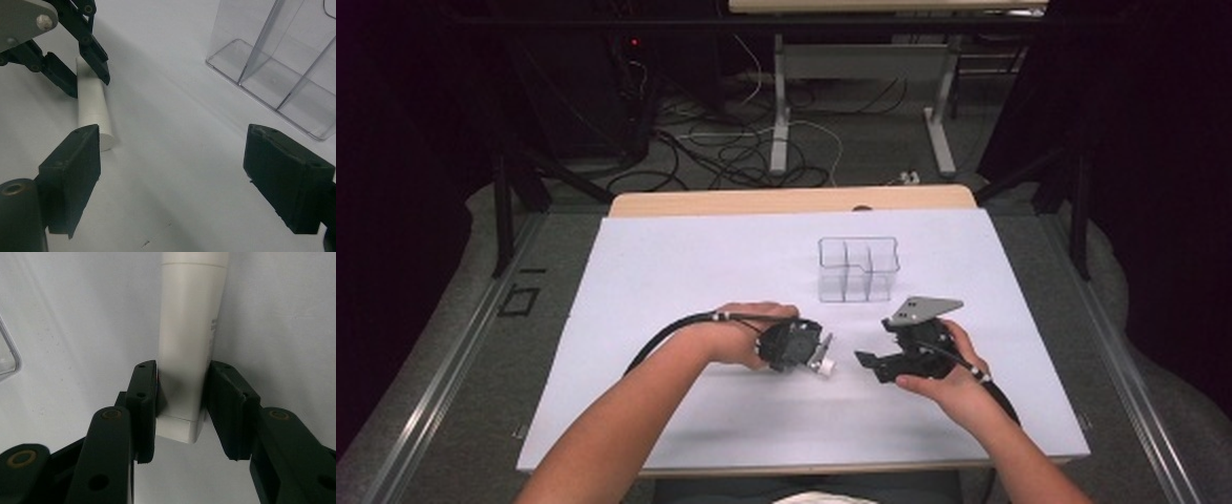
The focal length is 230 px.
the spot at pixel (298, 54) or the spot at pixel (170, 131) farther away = The spot at pixel (170, 131).
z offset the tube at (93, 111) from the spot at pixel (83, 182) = 92 millimetres.
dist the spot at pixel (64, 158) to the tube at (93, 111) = 105 millimetres.
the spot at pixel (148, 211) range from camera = 155 millimetres.
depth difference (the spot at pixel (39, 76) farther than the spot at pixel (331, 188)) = 141 millimetres.
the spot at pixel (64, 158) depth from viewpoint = 68 millimetres.
